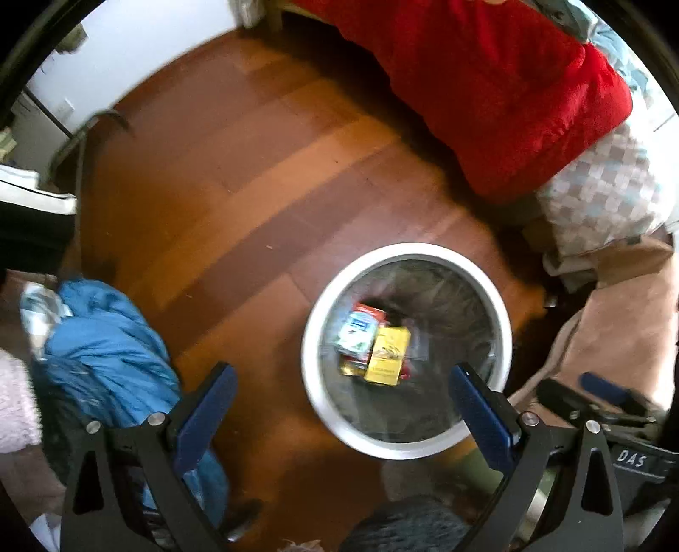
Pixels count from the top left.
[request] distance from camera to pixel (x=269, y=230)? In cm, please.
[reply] ~56.1 cm
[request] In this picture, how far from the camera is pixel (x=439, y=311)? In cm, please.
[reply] ~38.7 cm
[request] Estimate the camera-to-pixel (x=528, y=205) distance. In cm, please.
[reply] ~50.8 cm
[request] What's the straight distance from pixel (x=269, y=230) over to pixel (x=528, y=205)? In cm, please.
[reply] ~64.1 cm
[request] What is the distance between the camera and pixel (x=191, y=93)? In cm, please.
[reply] ~63.2 cm
